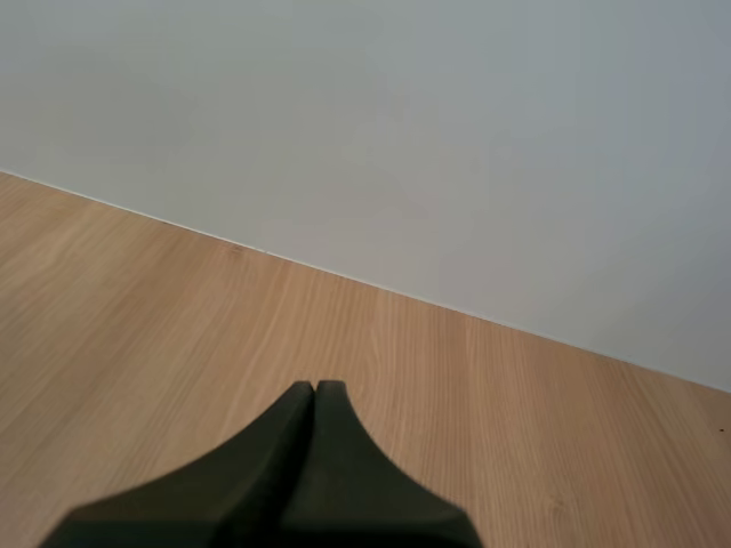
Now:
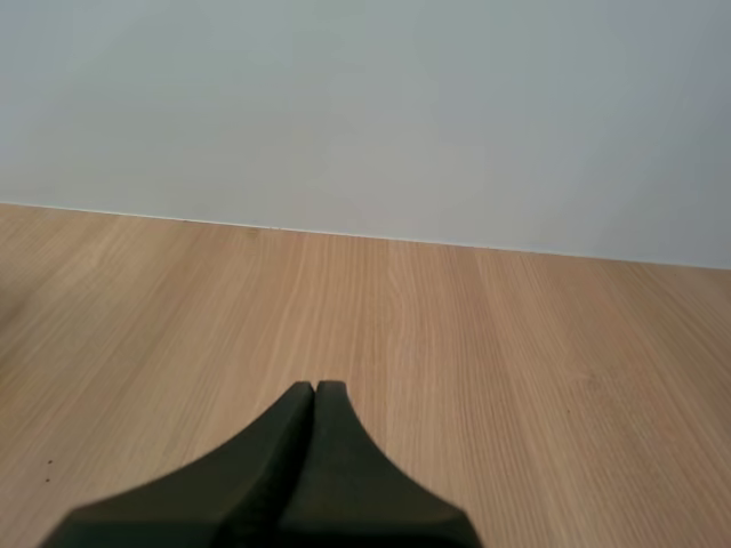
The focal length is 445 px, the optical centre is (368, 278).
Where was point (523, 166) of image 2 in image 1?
[537, 248]
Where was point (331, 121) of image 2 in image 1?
[344, 158]
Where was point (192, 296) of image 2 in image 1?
[152, 323]
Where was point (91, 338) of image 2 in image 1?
[25, 361]
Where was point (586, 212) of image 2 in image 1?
[589, 306]
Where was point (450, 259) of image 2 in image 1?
[439, 325]
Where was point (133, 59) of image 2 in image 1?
[135, 42]
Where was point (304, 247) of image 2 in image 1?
[287, 280]
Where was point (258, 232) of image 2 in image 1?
[242, 251]
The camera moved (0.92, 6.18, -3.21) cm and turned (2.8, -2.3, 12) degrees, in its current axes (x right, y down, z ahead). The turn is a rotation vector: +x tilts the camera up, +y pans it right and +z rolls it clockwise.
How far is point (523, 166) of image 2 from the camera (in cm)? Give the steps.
In image 1: (537, 248)
Lens distortion: small
Without the rotation = (537, 248) rotated by (-2.8, 2.3, -12) degrees = (549, 233)
Disparity in y = 233 − 166 = 67 px
Pixels from centre = 233 − 278 = -45 px
Depth = (focal length × move down − pixels from centre × move ahead) ÷ disparity = (445 × 6.18 − (-45) × (-3.21)) ÷ 67 = (2750.1 − 144.45) ÷ 67 = 2605.65 ÷ 67 = 38.9 cm
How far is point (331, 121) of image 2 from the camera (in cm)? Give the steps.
In image 1: (344, 158)
Lens distortion: small
Without the rotation = (344, 158) rotated by (-2.8, 2.3, -12) degrees = (340, 187)
Disparity in y = 187 − 121 = 66 px
Pixels from centre = 187 − 278 = -91 px
Depth = (focal length × move down − pixels from centre × move ahead) ÷ disparity = (445 × 6.18 − (-91) × (-3.21)) ÷ 66 = (2750.1 − 292.11) ÷ 66 = 2457.99 ÷ 66 = 37.2 cm
